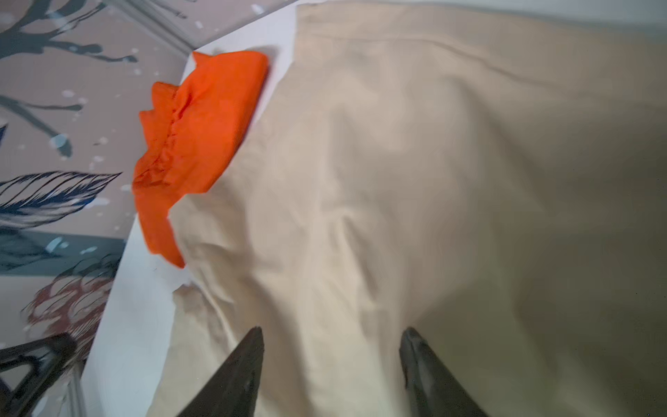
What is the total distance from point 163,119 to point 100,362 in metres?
0.448

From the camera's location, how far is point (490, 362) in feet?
0.397

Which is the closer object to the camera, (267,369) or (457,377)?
(457,377)

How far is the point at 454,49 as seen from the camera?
16.7 centimetres

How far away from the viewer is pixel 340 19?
0.813 feet

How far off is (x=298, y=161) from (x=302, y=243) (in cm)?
7.9

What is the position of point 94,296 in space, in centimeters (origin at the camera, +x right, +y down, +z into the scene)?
(-54.5, 19.7, 53.4)

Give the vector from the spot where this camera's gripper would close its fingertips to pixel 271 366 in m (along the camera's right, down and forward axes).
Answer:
(-0.047, 0.068, 0.089)

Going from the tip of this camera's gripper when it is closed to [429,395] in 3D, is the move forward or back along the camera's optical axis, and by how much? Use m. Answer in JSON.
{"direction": "back", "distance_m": 0.026}

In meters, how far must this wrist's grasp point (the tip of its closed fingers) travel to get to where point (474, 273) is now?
0.092

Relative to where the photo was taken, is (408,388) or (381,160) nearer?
(408,388)

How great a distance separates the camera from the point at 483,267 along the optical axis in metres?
0.131

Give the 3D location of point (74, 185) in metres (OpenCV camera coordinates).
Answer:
(-0.530, -0.037, 0.480)

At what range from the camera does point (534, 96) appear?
134mm

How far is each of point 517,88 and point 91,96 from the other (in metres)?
0.702

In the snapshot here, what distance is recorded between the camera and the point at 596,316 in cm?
10.4

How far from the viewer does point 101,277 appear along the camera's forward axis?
537mm

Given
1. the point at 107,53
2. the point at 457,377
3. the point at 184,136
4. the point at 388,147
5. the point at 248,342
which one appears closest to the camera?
the point at 248,342

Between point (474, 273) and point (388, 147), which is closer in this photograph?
point (474, 273)

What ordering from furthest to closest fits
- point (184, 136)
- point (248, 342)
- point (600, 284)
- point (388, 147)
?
point (184, 136) → point (388, 147) → point (600, 284) → point (248, 342)

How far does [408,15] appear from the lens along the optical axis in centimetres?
19.6

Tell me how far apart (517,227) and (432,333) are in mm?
73

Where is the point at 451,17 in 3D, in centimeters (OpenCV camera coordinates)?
(8.9, -13.1, 17.3)

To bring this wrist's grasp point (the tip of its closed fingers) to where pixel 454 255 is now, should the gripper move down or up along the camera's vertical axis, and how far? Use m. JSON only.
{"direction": "up", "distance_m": 0.022}

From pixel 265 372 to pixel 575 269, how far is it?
0.203m

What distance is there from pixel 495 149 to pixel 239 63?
1.002 feet

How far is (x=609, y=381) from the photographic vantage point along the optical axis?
0.322 ft
